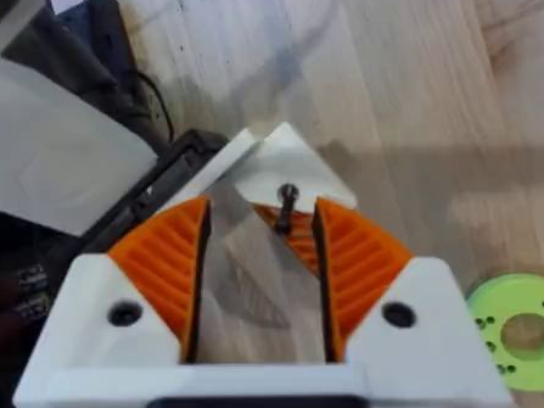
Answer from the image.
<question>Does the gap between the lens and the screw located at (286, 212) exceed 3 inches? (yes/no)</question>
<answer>yes</answer>
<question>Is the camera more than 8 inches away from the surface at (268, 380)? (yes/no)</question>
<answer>no</answer>
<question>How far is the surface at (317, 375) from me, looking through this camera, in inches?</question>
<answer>Close to 3.7 inches.</answer>
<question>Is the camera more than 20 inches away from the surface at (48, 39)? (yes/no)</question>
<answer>no</answer>
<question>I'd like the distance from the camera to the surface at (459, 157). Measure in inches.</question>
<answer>I'd estimate 14.1 inches.</answer>
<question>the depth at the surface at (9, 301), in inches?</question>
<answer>51.7 inches from the camera.</answer>
